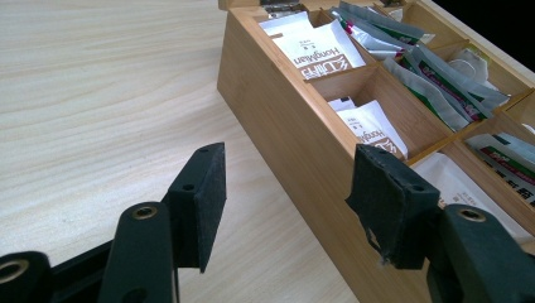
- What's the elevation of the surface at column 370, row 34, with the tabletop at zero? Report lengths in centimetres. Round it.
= 8
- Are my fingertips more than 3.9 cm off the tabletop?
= Yes
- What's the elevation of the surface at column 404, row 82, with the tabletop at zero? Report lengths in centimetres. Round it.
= 7
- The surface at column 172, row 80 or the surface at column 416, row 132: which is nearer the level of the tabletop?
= surface at column 172, row 80
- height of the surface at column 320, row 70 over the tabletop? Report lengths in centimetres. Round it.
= 6
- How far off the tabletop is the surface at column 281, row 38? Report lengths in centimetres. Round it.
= 7
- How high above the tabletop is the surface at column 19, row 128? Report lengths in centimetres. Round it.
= 0
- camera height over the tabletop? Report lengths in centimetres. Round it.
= 17
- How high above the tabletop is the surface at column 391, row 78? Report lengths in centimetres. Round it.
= 7
